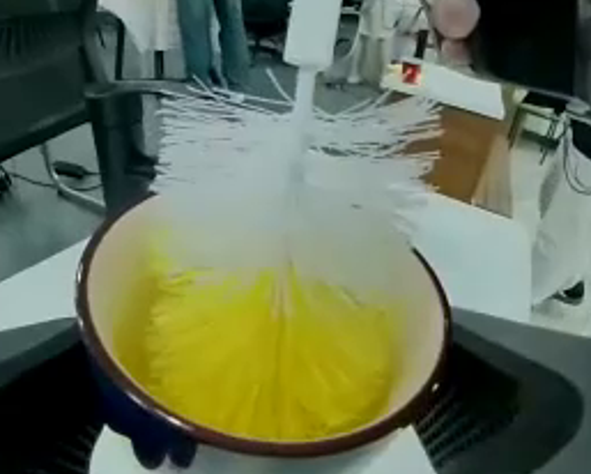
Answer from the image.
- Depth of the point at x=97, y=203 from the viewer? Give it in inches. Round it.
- Approx. 41 inches.
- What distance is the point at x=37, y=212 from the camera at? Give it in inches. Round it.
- Approx. 39 inches.
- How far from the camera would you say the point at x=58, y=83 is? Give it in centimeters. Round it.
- Approx. 59 centimeters.
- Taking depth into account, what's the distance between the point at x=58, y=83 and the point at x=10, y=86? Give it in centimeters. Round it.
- Approx. 12 centimeters.
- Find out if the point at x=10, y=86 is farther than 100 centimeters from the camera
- No.
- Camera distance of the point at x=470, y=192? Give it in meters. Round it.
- Approx. 1.16 meters.
